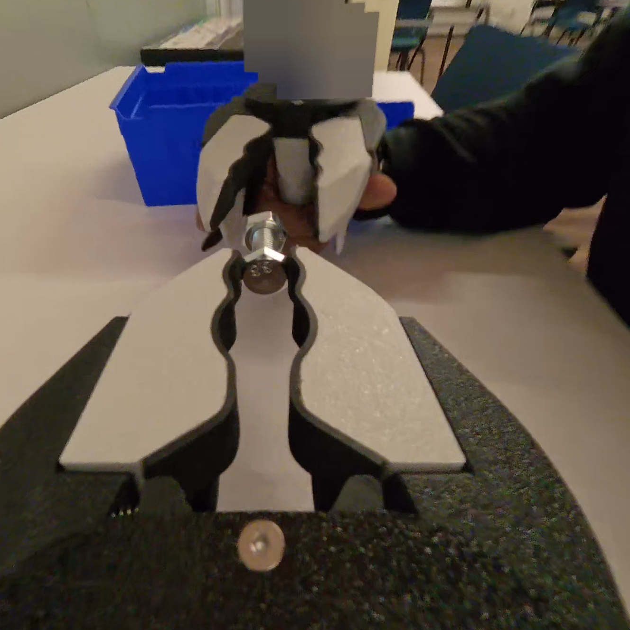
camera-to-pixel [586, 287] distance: 13.2 inches.
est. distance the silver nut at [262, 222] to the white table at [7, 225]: 13.3 inches.
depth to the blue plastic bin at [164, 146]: 12.9 inches.
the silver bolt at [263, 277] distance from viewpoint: 5.2 inches.
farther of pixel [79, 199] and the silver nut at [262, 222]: Pixel [79, 199].
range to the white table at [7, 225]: 12.9 inches.
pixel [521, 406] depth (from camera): 9.6 inches.
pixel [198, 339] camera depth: 3.4 inches.
